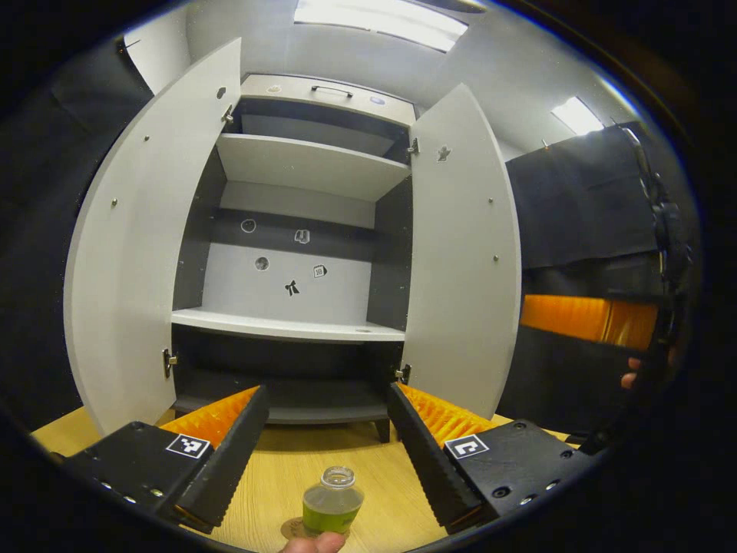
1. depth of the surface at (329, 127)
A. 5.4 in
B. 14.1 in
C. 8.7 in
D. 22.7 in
D
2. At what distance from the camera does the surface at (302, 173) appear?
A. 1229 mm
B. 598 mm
B
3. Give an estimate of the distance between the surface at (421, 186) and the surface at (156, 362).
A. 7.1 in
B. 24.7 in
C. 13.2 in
B
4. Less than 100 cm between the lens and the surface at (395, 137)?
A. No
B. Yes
B
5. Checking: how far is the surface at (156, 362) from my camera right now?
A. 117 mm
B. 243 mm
B
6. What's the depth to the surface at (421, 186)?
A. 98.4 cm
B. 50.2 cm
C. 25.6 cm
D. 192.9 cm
B
